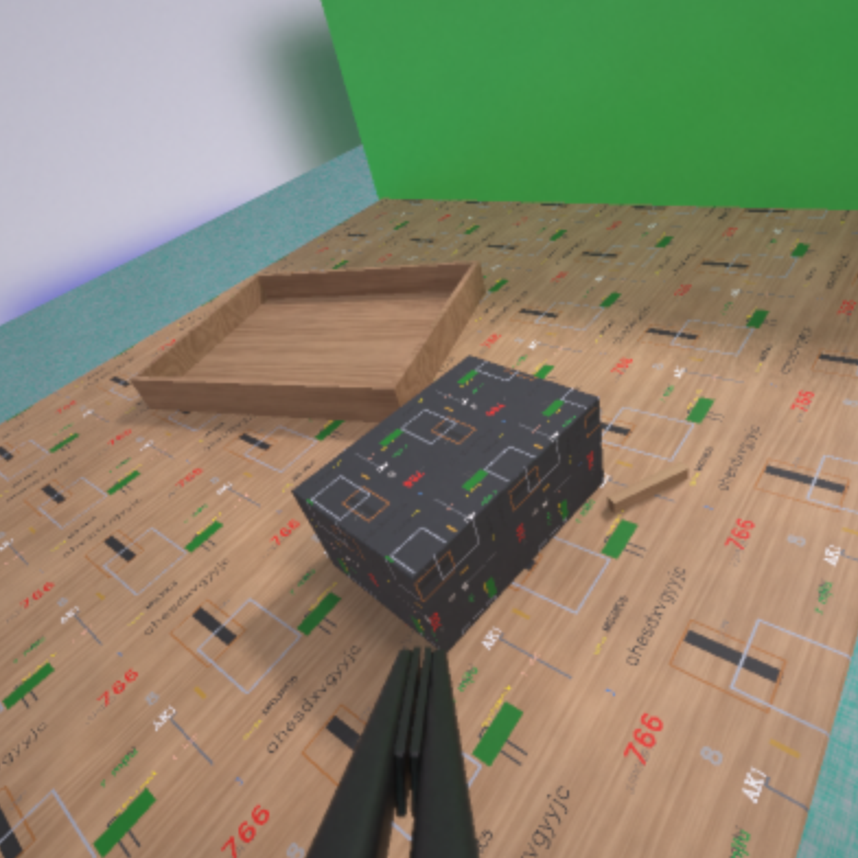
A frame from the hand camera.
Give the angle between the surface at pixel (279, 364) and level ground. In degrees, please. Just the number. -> 0
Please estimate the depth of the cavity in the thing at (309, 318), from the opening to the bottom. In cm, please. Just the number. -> 4
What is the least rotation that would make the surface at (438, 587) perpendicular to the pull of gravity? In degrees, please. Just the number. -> 90
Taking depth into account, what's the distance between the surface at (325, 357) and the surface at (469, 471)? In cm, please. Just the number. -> 37
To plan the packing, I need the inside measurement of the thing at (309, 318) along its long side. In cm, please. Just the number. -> 33
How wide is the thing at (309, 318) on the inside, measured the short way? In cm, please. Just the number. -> 24
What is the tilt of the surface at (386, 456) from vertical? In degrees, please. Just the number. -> 90
